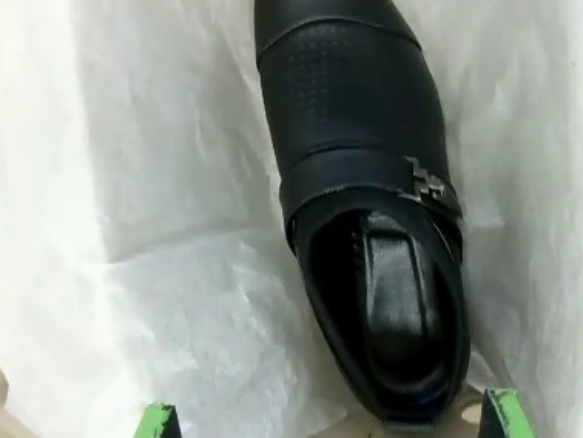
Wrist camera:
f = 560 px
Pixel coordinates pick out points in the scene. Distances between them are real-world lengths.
**How far from pixel (503, 133) is pixel (508, 377)? Reply in plain English.**
Roughly 131 mm.

**How far from pixel (201, 208) is pixel (434, 33)? Reply in plain English.**
Roughly 165 mm.

**How far from pixel (207, 326) is pixel (26, 233)? Reply in plain English.**
Roughly 123 mm.

**Quick one: depth of pixel (84, 40)? Reply in plain English.**
Estimated at 223 mm.

**What's the camera's distance to pixel (503, 133)? Reply in plain English.**
Around 266 mm.

